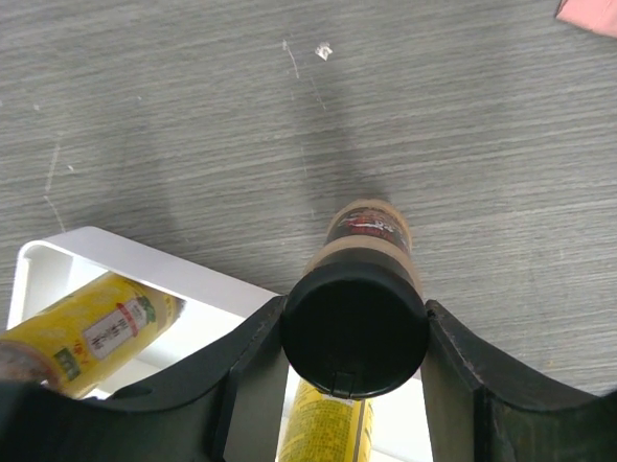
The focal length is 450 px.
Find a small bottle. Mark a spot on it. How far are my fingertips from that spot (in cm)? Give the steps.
Where the fingertips would meet: at (352, 306), depth ≈ 14.9 cm
Small bottle: at (63, 350), depth ≈ 17.0 cm
Forward = object depth − fingertip depth = 17.0 − 14.9 = 2.1 cm
Right of the fingertips ≈ -11.0 cm
Down from the fingertips ≈ 2.0 cm
Distance = √(forward² + right² + down²) = √(2.1² + (-11.0)² + 2.0²) = 11.4 cm
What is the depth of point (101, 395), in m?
0.28
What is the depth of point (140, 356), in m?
0.27
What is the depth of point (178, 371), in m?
0.08
